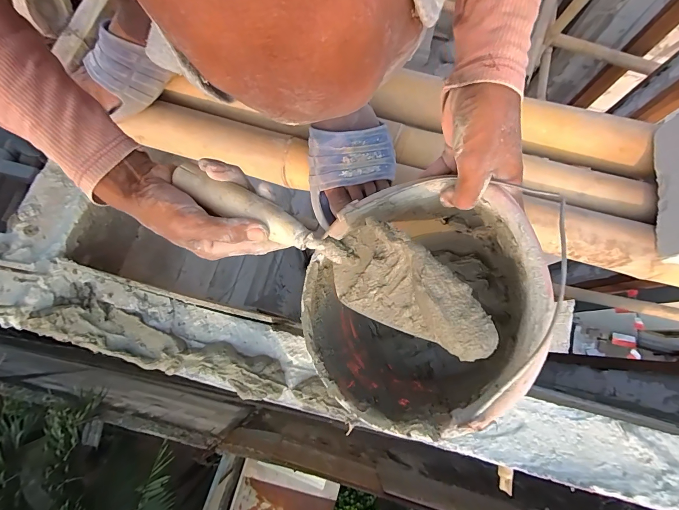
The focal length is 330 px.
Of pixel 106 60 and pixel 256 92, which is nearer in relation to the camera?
pixel 256 92

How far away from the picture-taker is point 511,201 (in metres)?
0.276

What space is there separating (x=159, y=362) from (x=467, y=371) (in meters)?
0.401

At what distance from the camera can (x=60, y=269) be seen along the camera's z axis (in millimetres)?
480

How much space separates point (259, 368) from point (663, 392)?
1.654 m

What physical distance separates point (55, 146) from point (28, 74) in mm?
58

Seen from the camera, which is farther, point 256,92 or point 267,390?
point 267,390

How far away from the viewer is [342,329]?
404 millimetres

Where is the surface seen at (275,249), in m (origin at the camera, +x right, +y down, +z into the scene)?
(-0.061, -0.006, 0.315)

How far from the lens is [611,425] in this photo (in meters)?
0.428

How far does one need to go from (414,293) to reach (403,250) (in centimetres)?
3.9

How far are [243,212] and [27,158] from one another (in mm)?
2057

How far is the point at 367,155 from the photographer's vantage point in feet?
1.373

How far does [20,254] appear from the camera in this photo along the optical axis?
49.0 centimetres

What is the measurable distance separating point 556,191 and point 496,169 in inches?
10.98

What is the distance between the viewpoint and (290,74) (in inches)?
4.15

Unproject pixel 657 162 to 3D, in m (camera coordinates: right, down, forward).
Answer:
(0.437, -0.128, 0.450)

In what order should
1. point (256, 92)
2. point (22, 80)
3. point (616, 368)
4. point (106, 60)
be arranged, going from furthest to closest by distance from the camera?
1. point (616, 368)
2. point (106, 60)
3. point (22, 80)
4. point (256, 92)

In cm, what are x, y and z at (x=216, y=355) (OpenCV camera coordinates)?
(-16.9, 13.8, 45.0)

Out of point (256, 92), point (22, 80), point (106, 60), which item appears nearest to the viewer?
point (256, 92)

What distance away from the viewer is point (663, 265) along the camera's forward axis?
0.425 meters

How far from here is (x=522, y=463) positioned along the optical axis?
42.3cm
